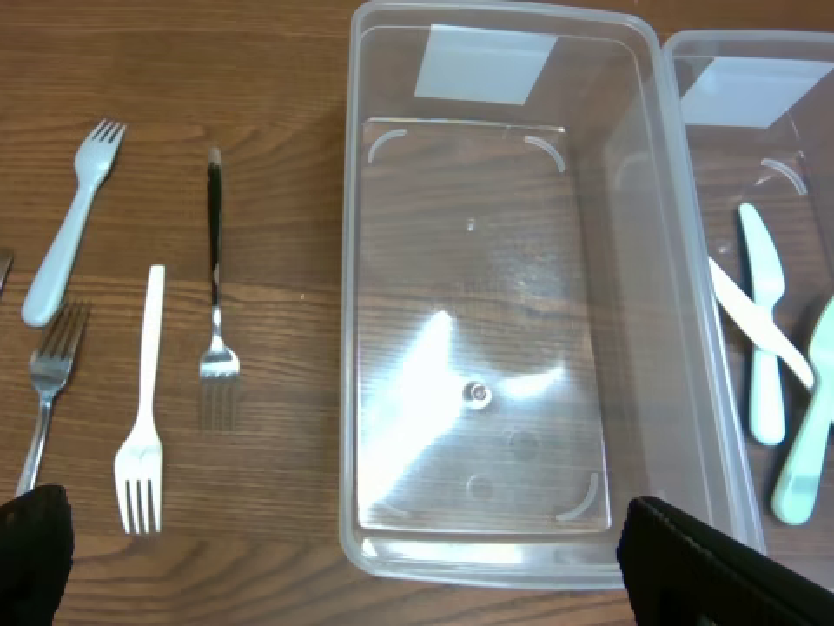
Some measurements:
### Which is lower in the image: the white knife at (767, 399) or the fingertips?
the fingertips

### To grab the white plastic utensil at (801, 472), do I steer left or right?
right

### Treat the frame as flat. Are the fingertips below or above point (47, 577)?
above

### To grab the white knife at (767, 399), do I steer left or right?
right

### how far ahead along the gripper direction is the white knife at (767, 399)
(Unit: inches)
roughly 9.1 inches

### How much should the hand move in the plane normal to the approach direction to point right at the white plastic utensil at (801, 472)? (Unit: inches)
11.0 inches right, then 6.6 inches down

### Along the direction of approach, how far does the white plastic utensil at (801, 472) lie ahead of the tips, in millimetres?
roughly 198 millimetres

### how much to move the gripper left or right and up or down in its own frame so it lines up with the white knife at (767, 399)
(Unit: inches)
10.6 inches right, then 5.3 inches down

